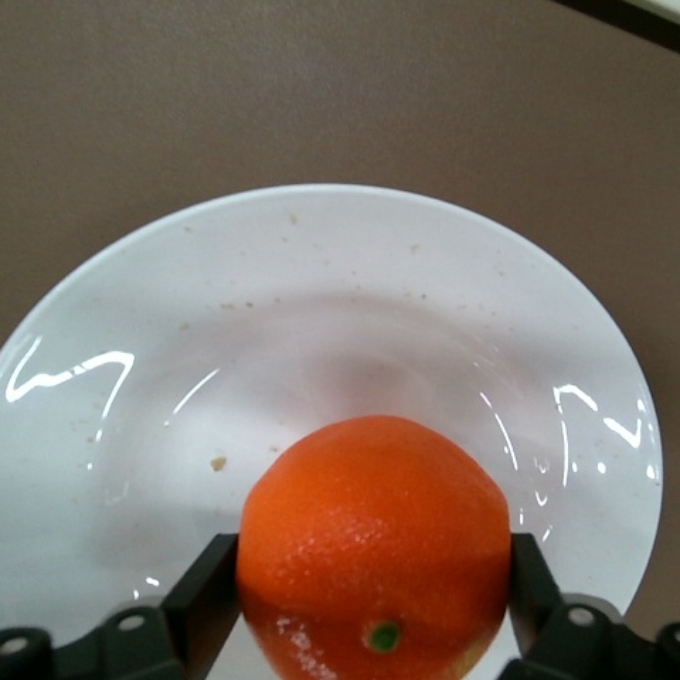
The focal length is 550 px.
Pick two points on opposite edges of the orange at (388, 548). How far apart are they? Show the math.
Physical size ≈ 6.8 cm
Edge pixels: (238, 548), (510, 548)
Size in pixels = 510 − 238 = 272 px
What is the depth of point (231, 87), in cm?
17.0
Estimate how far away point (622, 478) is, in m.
0.189
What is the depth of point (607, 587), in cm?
19.9
